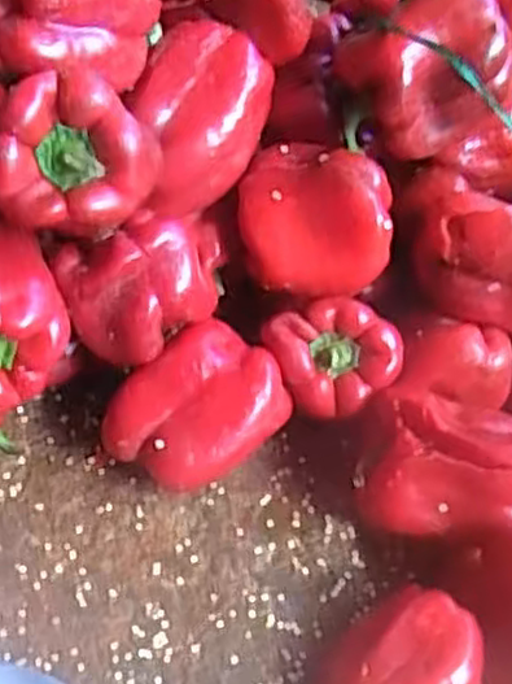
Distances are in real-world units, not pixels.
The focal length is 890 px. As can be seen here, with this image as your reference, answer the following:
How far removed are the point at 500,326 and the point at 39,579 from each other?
0.929 feet

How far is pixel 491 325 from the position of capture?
47.3 centimetres

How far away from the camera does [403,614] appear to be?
42.4 centimetres

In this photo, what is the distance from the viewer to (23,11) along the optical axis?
402 millimetres

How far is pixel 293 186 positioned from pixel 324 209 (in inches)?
0.91

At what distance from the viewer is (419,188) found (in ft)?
1.600

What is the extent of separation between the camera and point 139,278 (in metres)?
0.444

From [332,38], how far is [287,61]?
0.025 m

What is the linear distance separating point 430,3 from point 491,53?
36mm

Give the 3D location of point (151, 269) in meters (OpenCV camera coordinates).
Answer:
(-0.052, -0.035, 0.443)

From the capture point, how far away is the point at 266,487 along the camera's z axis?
505 mm

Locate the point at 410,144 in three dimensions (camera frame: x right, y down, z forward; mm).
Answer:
(78, -98, 462)

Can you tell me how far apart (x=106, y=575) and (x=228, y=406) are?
117 millimetres

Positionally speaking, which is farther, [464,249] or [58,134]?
[464,249]

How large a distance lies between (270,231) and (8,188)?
0.138 meters

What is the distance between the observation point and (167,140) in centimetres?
46.1

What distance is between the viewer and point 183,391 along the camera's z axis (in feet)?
1.535

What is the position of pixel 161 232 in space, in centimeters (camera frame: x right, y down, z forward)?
(-4.6, -5.2, 44.0)

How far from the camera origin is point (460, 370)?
0.469 metres

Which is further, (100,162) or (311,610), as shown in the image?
(311,610)

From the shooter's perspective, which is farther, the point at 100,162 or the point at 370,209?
the point at 370,209
